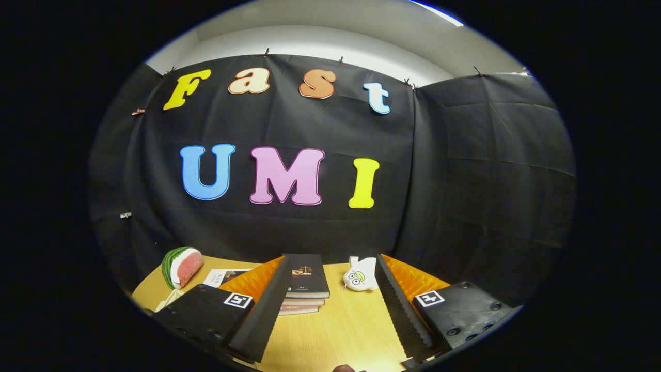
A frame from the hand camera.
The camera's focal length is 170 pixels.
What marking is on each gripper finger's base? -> a black and white square tag
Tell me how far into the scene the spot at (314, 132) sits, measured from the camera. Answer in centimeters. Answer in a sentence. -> The camera is 82.1 centimetres from the spot at (314, 132).
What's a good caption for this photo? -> Gripper over a desk facing colorful letters
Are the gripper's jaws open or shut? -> open
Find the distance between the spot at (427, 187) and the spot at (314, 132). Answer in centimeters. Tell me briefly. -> 80.2 centimetres or so.
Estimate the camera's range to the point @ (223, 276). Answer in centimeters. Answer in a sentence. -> It's roughly 47.4 centimetres from the lens.
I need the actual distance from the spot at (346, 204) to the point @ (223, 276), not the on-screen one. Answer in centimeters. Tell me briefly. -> About 73.3 centimetres apart.
